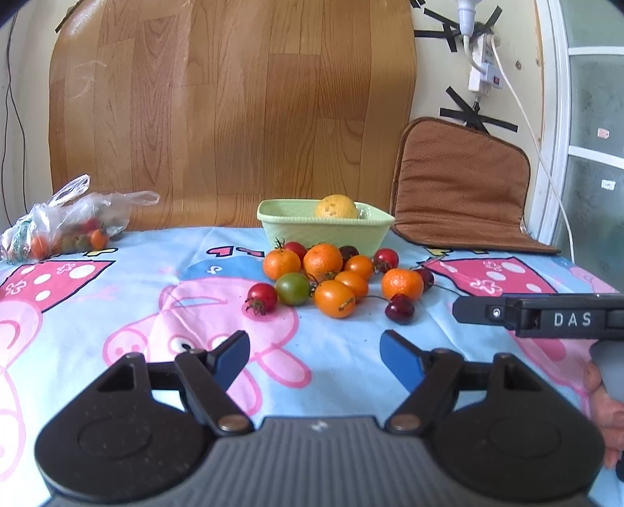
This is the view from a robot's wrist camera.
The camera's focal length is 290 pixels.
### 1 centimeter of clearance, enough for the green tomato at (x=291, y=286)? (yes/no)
no

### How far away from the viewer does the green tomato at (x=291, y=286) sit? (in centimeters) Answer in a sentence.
From the lens, the green tomato at (x=291, y=286) is about 24.5 centimeters away.

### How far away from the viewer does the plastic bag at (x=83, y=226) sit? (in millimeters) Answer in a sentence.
From the lens, the plastic bag at (x=83, y=226) is about 330 millimeters away.

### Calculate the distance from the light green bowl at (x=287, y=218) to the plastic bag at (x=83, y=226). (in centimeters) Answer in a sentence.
The segment joining the light green bowl at (x=287, y=218) and the plastic bag at (x=83, y=226) has a length of 32.4 centimeters.

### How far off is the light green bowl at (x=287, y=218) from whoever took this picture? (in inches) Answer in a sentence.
Along the camera's viewing axis, the light green bowl at (x=287, y=218) is 12.3 inches out.

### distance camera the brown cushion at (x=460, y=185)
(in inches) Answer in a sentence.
The camera is separated from the brown cushion at (x=460, y=185) by 21.1 inches.

